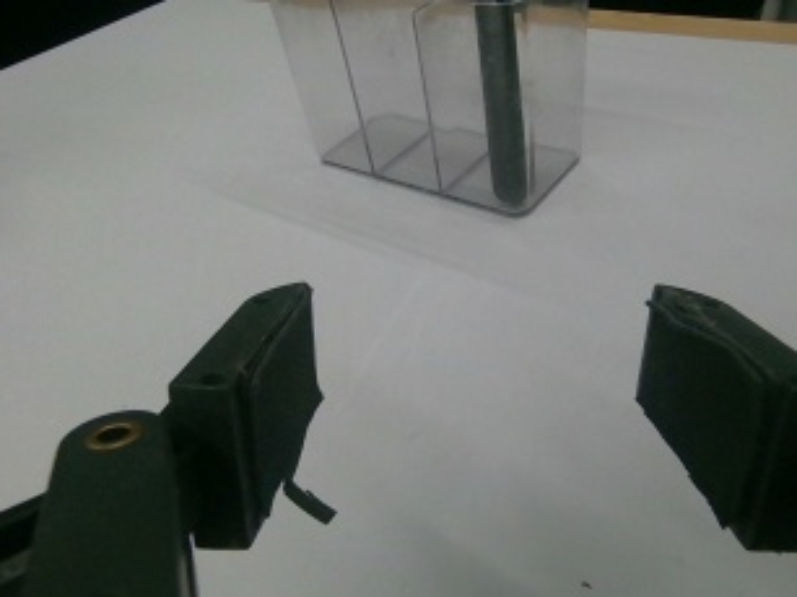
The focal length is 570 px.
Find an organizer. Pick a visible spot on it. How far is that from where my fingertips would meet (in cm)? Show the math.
Where the fingertips would meet: at (479, 344), depth: about 11.2 cm
Organizer: at (442, 84), depth: about 21.6 cm
Ahead = object depth - fingertip depth = 21.6 - 11.2 = 10.4 cm
Right of the fingertips: about -0.6 cm
Down from the fingertips: about -9.3 cm
Total distance = sqrt(ahead^2 + right^2 + down^2) = sqrt(10.4^2 + (-0.6)^2 + (-9.3)^2) = 14.0 cm
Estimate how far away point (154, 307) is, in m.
0.233
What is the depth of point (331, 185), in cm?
28.3
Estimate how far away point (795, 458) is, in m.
0.072
